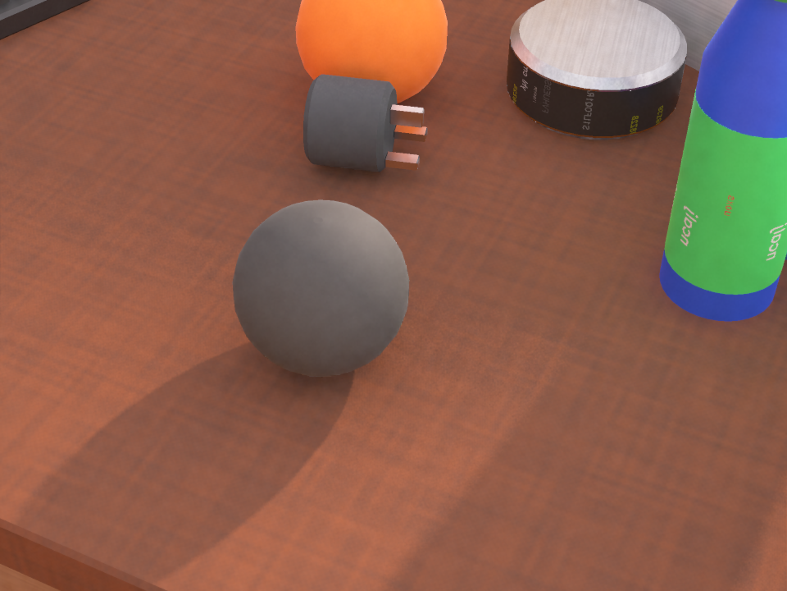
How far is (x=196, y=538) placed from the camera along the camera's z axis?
440 mm

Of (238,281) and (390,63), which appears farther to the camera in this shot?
(390,63)

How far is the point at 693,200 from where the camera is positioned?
0.49m

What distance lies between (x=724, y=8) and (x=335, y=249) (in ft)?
0.91

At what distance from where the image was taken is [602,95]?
587 mm

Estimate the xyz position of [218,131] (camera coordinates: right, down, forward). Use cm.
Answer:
(-8.4, -7.9, 61.3)

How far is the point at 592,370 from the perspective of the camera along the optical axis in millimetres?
499

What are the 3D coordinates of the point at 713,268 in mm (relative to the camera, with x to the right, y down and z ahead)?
(126, -11, 502)

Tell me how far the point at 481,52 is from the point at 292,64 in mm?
99

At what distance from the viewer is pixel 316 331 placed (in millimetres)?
453

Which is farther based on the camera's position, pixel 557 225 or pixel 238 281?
pixel 557 225

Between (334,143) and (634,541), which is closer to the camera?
(634,541)

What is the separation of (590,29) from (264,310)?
9.90 inches

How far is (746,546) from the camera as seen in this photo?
17.25 inches

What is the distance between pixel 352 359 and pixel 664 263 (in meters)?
0.15

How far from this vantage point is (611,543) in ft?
1.44

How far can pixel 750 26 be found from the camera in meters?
0.44

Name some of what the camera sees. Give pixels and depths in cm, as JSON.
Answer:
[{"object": "plug", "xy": [359, 125], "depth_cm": 56.2}]
